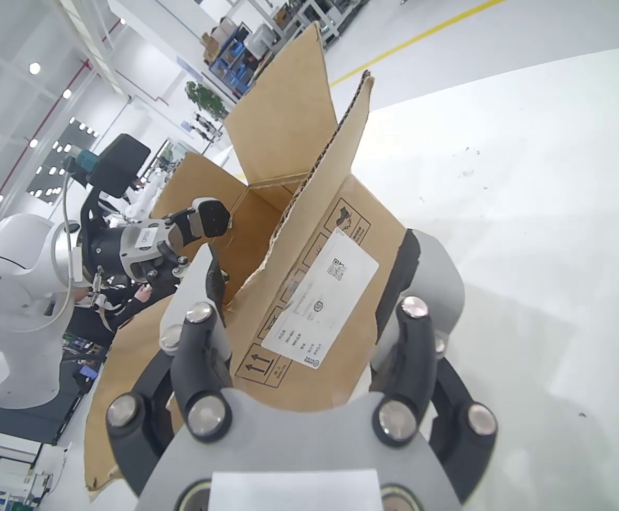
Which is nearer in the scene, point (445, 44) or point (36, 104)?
point (445, 44)

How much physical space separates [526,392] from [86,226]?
432 millimetres

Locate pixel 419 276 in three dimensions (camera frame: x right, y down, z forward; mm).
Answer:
(39, 8, 90)

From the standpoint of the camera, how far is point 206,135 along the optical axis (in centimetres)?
635.7

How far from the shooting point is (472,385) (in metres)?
0.219

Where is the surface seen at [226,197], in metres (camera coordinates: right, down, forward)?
(-0.142, -0.095, 0.417)

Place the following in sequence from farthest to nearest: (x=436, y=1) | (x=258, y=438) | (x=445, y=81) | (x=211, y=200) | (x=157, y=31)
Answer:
(x=157, y=31) > (x=436, y=1) > (x=445, y=81) > (x=211, y=200) > (x=258, y=438)

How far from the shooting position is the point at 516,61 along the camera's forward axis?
3.709ft

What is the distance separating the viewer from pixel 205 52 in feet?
16.081

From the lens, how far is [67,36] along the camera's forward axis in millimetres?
4697

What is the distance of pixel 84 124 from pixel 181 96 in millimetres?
2521

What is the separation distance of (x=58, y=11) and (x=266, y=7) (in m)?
3.996

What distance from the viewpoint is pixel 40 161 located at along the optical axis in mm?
5375

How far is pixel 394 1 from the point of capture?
114.48 inches

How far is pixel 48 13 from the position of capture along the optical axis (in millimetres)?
3914

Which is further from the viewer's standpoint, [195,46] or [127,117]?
[127,117]

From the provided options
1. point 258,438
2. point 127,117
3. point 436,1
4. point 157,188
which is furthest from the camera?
point 127,117

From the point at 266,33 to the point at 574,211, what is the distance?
611.3 centimetres

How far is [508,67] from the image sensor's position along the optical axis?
1150 mm

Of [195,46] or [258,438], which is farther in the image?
[195,46]

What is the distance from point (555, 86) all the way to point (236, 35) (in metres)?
6.440

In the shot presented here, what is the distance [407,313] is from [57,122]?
878.3 cm

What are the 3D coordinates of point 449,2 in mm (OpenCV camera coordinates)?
(1169, -2108, 1882)
